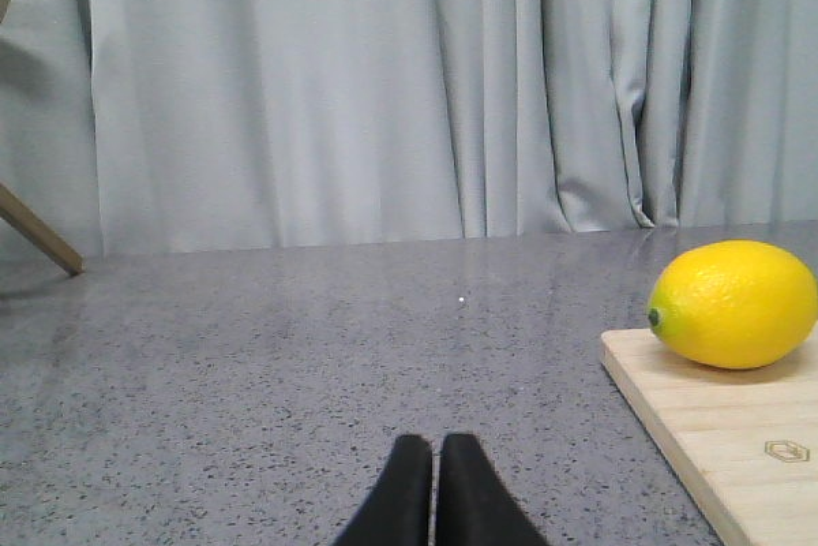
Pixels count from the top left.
(1) How far to the side of the end effector does the lemon lie, in millimetres?
Solution: right: 141
(2) how far in front of the tool tip is the lemon, along the approach
Give it in millimetres. Digits only.
Solution: 193
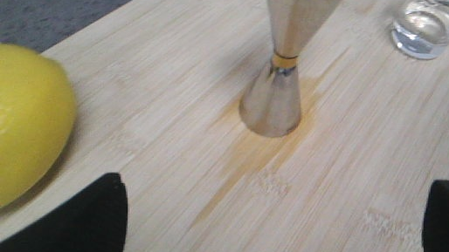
(3) How far to the side of the end effector does the bamboo cutting board at 367,181 lie, in millimetres?
Solution: right: 54
(4) how far in front of the tool tip is the bamboo cutting board at 367,181, along the approach
Give it in millimetres. Digits only.
Solution: 122
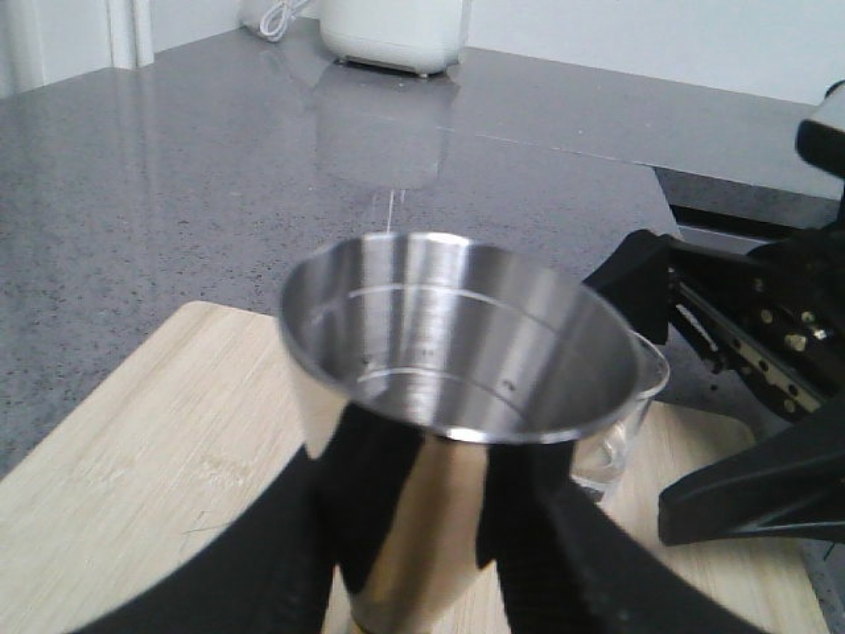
(5) How far to the side of the end effector does the jigger lie, in millimetres?
Solution: right: 6
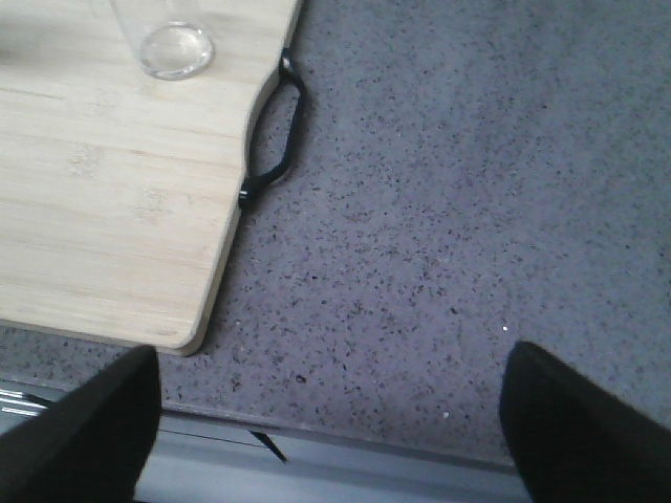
(6) How far to the side of the end effector does the black handle at 297,123 lie, in millimetres?
Solution: left: 22
